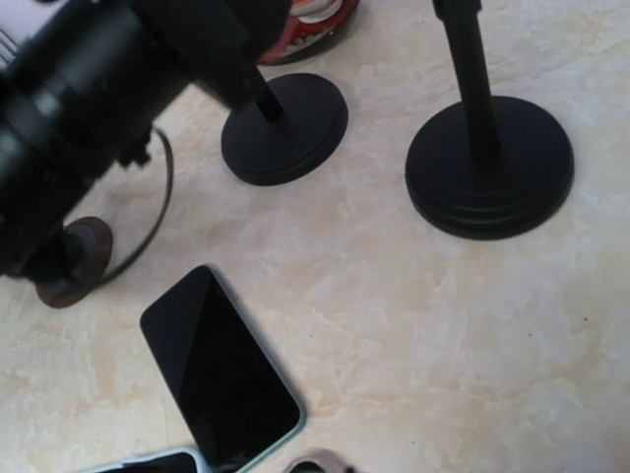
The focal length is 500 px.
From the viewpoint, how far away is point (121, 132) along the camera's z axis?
174mm

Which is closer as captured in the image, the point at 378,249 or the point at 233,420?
the point at 233,420

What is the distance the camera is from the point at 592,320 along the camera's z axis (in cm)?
25.6

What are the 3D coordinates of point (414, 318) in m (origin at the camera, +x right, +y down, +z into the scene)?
(0.063, 0.050, 0.298)

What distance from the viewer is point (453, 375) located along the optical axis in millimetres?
272

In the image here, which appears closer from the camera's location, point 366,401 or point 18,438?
point 366,401

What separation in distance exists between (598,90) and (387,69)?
0.17 meters

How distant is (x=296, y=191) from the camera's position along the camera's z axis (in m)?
0.38

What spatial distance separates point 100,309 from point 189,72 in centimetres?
28.8

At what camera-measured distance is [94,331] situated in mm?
392

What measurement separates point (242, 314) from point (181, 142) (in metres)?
0.21

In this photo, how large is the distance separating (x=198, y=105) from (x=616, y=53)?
1.244 ft

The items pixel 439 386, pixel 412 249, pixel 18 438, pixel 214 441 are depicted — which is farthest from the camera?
pixel 18 438

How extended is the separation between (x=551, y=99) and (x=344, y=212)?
0.571 feet

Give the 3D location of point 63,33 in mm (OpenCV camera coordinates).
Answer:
(-85, -70, 156)

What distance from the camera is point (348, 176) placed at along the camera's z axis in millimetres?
372

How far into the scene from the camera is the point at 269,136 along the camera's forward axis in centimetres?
39.9

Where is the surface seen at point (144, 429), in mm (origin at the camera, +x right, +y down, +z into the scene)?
(-116, 134, 328)

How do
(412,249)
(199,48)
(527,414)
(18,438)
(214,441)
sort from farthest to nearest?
(18,438) > (412,249) > (214,441) > (527,414) > (199,48)

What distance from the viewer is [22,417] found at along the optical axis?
14.82 inches

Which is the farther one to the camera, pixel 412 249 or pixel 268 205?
pixel 268 205

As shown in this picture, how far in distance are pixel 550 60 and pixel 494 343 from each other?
22.8 cm

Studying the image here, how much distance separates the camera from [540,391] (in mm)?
249
